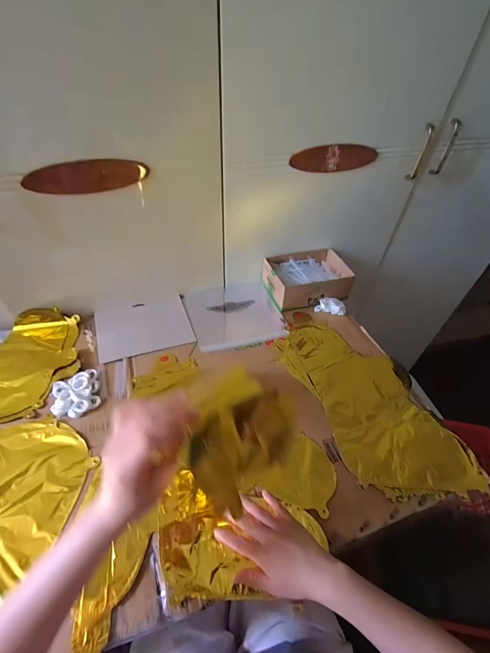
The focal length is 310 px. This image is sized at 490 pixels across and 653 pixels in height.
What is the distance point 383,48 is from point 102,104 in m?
0.496

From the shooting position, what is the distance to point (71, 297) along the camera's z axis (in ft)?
2.221

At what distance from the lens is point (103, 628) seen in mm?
328

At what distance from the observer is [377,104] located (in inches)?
24.17

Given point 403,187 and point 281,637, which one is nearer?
point 281,637

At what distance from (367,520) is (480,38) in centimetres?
83.7

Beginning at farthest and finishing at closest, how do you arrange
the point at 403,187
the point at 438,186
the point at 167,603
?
the point at 438,186 → the point at 403,187 → the point at 167,603

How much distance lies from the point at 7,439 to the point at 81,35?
2.232 ft

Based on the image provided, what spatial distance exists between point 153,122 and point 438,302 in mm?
1186

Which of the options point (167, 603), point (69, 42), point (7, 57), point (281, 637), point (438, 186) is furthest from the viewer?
point (438, 186)

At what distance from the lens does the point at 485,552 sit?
0.608 meters

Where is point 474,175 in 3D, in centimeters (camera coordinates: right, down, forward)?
(75.3, -48.0, 106.2)

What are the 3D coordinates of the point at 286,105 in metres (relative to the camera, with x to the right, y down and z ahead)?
(0.080, -0.413, 0.637)

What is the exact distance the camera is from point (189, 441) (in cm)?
26.8

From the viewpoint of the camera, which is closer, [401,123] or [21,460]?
[21,460]

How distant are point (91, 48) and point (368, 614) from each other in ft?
3.057

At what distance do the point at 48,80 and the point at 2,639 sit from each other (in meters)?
0.745

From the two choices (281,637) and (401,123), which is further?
(401,123)

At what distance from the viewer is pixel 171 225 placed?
0.682 m

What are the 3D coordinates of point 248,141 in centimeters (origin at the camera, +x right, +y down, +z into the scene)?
(0.7, -36.5, 66.8)

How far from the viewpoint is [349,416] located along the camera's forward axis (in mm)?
535

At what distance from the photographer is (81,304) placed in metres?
0.693

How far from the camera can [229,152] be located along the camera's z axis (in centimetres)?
67.3
